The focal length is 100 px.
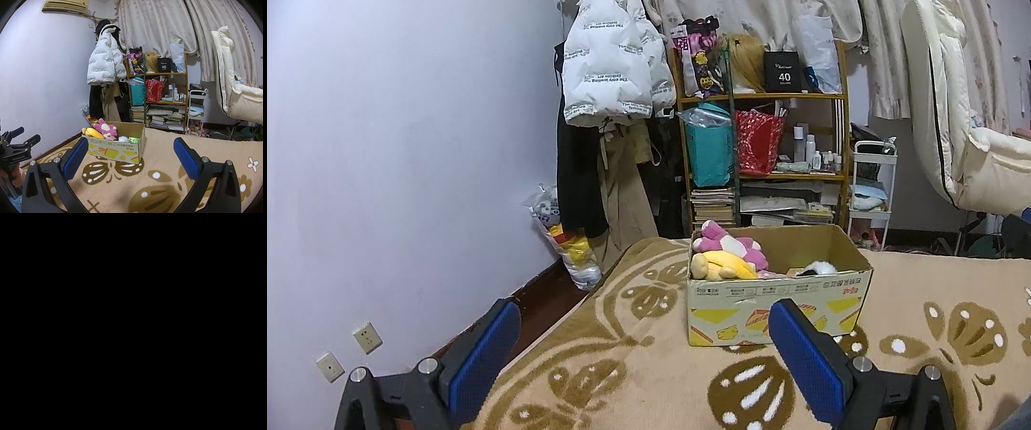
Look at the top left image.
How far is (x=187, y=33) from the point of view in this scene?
0.811m

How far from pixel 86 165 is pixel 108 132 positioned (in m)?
0.185

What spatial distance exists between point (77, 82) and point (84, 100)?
0.264 meters

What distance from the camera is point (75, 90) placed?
1.204 metres

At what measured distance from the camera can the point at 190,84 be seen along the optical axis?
0.908m

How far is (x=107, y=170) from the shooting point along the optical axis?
33.1 centimetres

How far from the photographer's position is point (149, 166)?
1.105ft

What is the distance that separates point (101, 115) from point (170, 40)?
1284mm

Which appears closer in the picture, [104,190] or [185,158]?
[185,158]

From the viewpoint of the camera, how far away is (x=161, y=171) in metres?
0.307

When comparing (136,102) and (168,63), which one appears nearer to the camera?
(168,63)

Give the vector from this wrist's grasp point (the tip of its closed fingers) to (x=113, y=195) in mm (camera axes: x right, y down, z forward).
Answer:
(-56, 235, 99)

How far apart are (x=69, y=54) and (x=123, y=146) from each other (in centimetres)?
136.6

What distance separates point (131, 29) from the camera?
1140 millimetres

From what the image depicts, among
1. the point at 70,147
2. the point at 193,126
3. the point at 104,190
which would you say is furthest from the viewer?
the point at 193,126

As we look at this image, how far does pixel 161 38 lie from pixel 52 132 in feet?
5.795

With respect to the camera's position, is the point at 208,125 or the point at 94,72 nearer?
the point at 94,72

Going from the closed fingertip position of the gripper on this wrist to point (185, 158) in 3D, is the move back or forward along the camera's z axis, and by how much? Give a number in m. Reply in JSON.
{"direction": "back", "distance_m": 0.055}

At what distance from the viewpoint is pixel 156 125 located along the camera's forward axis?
1.223m

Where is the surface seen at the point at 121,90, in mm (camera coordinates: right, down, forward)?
(-124, -248, 1355)

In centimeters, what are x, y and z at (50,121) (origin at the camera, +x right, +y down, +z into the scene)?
(-97.9, 15.6, 94.7)

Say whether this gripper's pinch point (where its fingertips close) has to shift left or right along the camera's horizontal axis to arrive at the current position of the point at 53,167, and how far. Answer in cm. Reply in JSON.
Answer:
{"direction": "left", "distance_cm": 6.1}

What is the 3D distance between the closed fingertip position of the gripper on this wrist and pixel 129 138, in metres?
0.345

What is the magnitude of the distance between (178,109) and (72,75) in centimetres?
141.4

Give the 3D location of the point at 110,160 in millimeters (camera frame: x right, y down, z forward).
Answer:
(-87, 217, 378)

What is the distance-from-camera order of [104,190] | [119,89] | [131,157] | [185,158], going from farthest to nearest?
[119,89]
[131,157]
[104,190]
[185,158]

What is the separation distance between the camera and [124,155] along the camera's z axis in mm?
348
